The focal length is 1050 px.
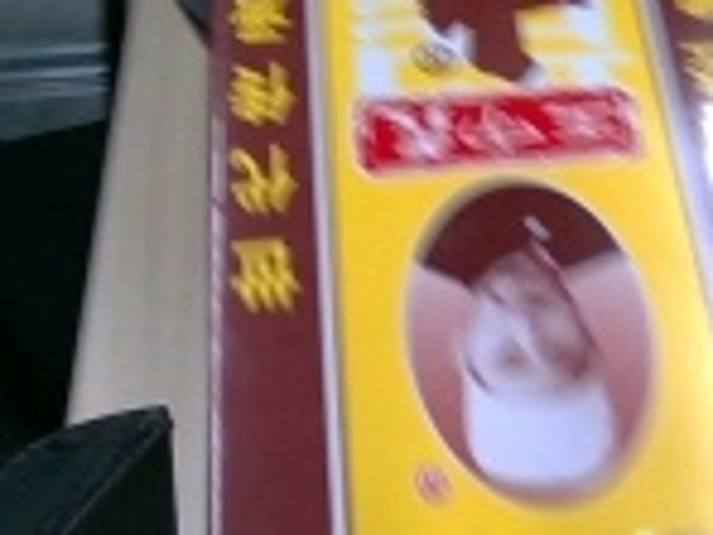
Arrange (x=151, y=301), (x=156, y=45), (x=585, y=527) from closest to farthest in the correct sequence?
(x=585, y=527)
(x=151, y=301)
(x=156, y=45)

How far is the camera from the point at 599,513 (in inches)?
3.72

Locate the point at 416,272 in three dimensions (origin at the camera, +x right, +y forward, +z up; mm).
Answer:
(6, 105, -1)

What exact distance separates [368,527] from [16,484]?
31mm

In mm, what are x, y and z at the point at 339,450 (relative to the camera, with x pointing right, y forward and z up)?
(-1, 100, -18)

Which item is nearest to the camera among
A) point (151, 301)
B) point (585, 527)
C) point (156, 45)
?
point (585, 527)

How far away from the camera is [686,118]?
4.30 inches

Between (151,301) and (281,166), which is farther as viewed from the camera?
(151,301)

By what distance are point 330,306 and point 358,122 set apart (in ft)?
0.067

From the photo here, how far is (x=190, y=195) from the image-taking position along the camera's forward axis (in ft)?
0.759

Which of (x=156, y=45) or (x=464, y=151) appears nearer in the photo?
(x=464, y=151)

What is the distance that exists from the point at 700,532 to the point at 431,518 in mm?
25

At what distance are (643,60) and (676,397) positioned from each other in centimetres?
3.8

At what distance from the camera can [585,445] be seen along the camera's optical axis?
97 millimetres

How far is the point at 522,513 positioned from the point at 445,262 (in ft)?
0.086

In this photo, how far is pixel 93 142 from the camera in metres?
0.338

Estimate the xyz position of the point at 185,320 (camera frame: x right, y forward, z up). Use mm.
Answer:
(-33, 210, -11)

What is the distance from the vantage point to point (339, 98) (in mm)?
114

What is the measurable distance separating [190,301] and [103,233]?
2.7 centimetres

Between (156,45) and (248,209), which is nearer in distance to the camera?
(248,209)

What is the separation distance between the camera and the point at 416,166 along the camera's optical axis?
11.0 centimetres

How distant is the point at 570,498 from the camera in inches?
3.76

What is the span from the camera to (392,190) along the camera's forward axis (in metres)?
0.109
